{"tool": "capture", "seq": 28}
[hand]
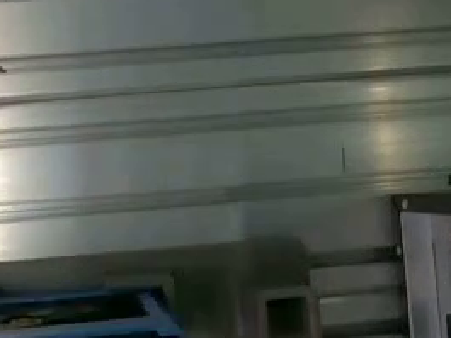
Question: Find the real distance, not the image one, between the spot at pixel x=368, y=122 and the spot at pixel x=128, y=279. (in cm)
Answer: 15.9 centimetres.

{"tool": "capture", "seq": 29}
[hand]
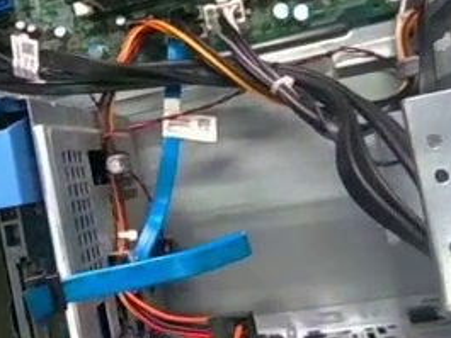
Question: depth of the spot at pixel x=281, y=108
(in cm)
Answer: 36.9 centimetres.

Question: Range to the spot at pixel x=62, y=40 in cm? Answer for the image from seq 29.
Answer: 35.8 centimetres.

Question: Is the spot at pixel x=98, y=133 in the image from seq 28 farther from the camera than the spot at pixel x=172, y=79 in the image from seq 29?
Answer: Yes.

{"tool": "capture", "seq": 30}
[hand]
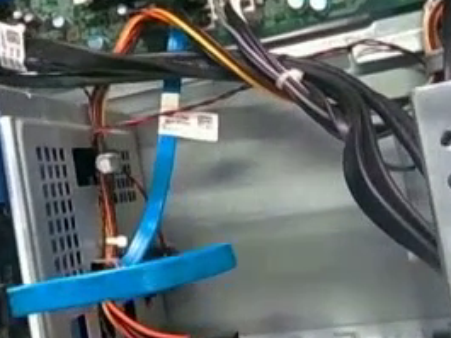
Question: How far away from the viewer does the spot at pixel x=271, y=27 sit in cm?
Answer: 32.3 centimetres.

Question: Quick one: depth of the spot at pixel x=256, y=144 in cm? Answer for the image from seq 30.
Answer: 34.2 centimetres.

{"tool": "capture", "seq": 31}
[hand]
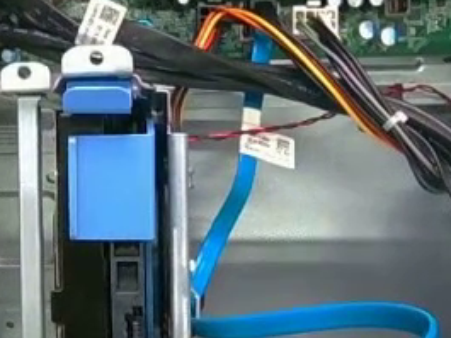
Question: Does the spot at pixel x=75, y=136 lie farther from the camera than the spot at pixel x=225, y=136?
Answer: No.

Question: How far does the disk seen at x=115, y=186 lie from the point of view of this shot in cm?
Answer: 16.5 centimetres.

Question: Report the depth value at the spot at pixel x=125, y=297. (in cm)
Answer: 17.2 centimetres.

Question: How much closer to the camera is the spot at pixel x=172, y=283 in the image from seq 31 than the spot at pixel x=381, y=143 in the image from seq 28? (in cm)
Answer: 21.7 centimetres.

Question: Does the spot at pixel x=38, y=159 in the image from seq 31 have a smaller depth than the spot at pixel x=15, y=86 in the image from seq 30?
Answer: Yes.

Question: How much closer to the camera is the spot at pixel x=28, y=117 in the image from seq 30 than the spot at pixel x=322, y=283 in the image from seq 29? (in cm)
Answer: 14.5 centimetres.

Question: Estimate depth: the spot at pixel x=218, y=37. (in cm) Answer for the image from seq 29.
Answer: 32.5 centimetres.

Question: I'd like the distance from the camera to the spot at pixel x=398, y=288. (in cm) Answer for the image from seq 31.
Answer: 34.2 centimetres.

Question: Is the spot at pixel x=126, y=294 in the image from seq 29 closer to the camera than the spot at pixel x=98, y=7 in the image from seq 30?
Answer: Yes.

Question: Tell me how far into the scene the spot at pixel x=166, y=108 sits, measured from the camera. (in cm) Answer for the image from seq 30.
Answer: 28.3 centimetres.

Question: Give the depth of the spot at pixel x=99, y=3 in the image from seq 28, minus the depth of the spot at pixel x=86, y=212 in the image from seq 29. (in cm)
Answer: 9.9 centimetres.

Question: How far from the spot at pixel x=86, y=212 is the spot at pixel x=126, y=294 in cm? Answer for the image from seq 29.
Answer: 4.0 centimetres.

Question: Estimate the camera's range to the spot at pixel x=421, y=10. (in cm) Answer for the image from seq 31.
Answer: 31.8 centimetres.

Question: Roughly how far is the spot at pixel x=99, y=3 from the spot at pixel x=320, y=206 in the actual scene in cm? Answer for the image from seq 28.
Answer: 16.5 centimetres.

